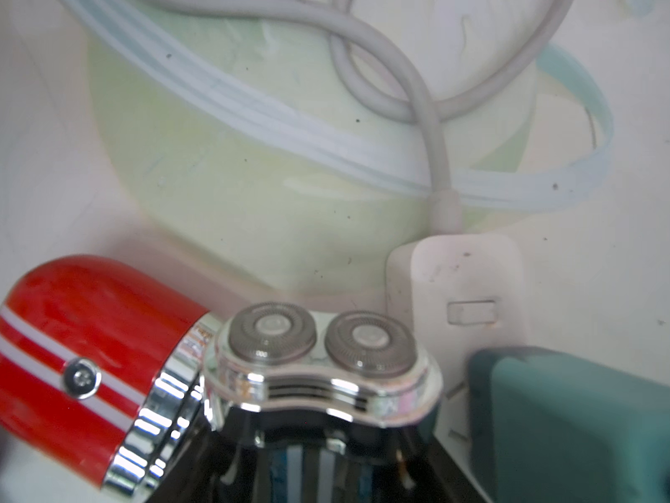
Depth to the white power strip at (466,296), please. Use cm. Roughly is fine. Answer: 10 centimetres.
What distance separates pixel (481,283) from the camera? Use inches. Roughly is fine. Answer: 4 inches.
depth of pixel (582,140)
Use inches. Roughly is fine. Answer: 6 inches.
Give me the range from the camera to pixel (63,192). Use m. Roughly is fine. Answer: 0.10 metres.
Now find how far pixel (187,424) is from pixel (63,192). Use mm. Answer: 99 millimetres.
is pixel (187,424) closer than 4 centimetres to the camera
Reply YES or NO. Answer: NO.
